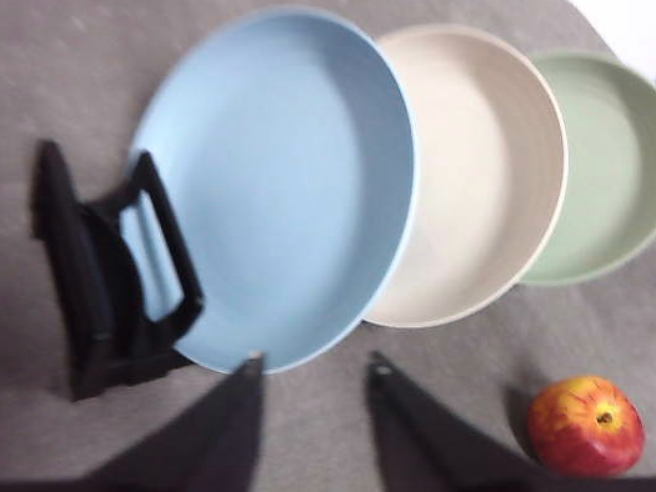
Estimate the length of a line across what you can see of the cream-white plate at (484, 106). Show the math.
Actual span ~ 18.4 cm
Edges: (462, 316), (476, 30)
Apparent span = sqrt((476 - 462)**2 + (316 - 30)**2) = 286 px
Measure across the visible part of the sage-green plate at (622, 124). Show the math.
Actual span ~ 17.8 cm
Edges: (601, 273), (611, 59)
Apparent span = sqrt((611 - 601)**2 + (273 - 59)**2) = 214 px
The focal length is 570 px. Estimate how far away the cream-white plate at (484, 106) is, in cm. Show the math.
Depth = focal length * actual span / apparent span = 570 * 18.4 / 286 = 36.7 cm
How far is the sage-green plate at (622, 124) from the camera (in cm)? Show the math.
Depth = focal length * actual span / apparent span = 570 * 17.8 / 214 = 47.4 cm
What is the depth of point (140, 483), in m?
0.085
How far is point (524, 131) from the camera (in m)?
0.353
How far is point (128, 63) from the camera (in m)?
0.474
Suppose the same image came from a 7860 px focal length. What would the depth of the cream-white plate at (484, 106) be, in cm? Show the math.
Depth = focal length * actual span / apparent span = 7860 * 18.4 / 286 = 505.7 cm
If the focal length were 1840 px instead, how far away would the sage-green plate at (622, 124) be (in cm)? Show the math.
Depth = focal length * actual span / apparent span = 1840 * 17.8 / 214 = 153.0 cm
